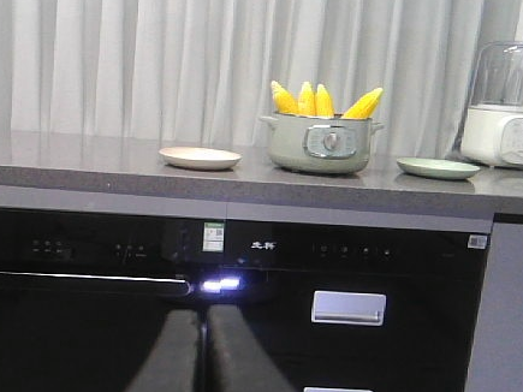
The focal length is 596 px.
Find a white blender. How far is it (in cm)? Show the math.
Pixel: (511, 104)
Endpoints: (503, 166), (514, 43)
Size in the image = sqrt((514 - 503)^2 + (166 - 43)^2) = 123 px
Actual size: about 34.8 cm
Distance from the camera = focal length * actual size / size in the image = 596 * 34.8 / 123 = 168.6 cm
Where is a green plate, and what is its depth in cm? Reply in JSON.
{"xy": [439, 170], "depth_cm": 141.1}
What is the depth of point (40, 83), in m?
1.79
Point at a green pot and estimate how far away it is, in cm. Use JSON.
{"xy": [321, 148], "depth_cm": 131.6}
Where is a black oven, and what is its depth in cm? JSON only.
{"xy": [71, 345], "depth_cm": 129.2}
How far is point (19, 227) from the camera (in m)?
1.23
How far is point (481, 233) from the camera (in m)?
1.30
